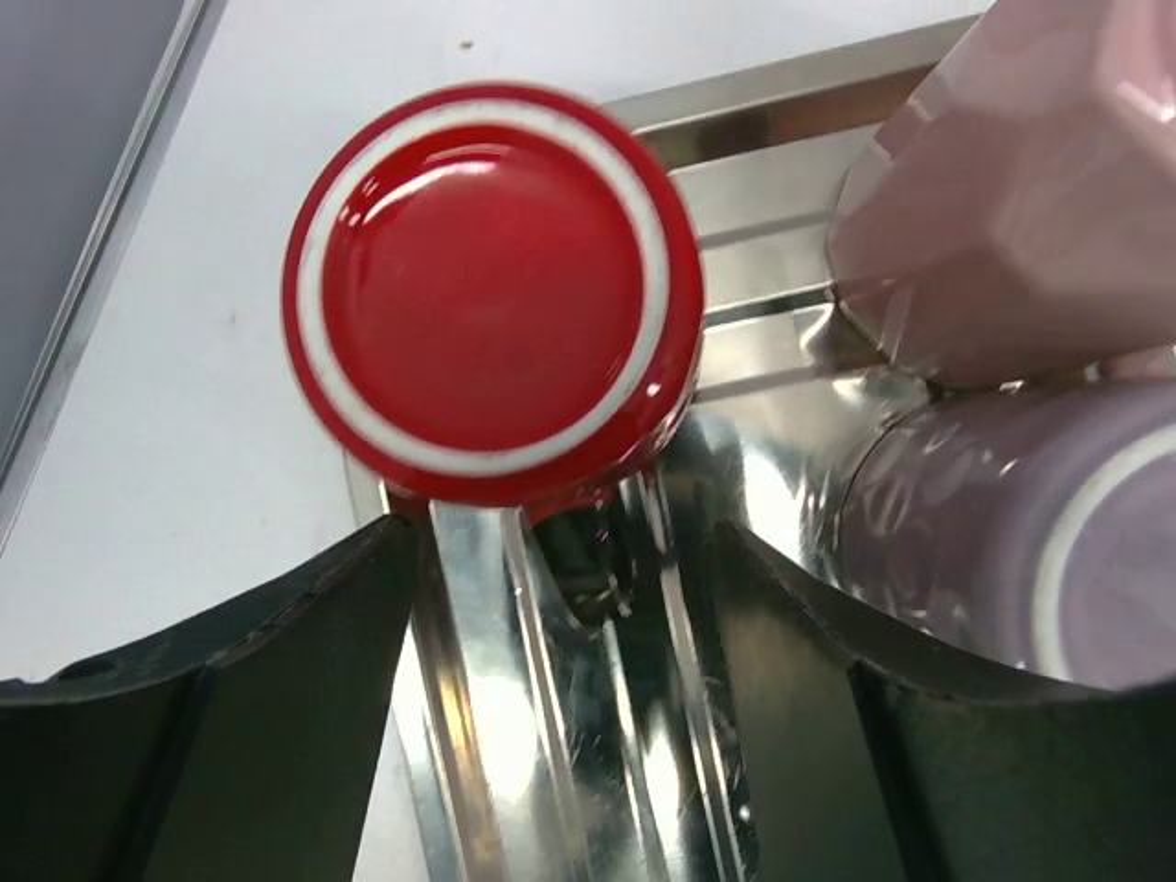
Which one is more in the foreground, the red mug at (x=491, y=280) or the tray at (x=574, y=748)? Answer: Going with the red mug.
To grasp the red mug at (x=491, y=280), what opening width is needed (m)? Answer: About 0.081 meters across.
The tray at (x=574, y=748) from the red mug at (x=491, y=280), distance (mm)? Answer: The distance is about 149 millimeters.
